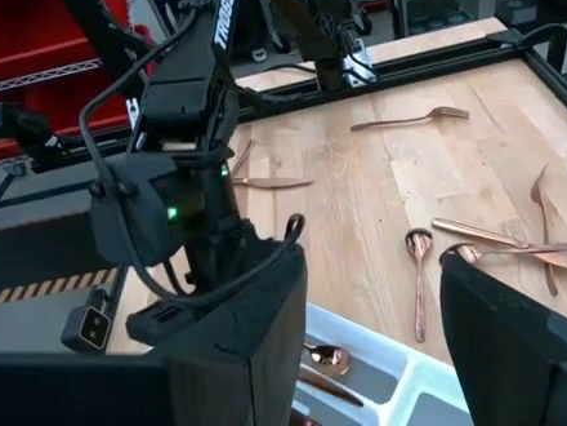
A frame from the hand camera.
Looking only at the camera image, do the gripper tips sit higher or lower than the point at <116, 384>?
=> higher
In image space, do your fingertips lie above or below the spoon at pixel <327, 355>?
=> above
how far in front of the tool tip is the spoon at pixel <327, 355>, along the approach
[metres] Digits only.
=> 0.258
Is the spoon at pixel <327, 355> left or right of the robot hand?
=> left
